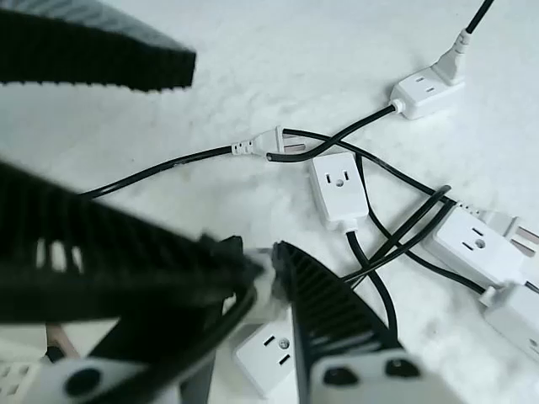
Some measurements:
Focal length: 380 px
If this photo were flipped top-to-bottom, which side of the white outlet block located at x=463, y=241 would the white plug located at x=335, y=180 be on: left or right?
left

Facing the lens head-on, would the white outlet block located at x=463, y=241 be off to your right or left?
left

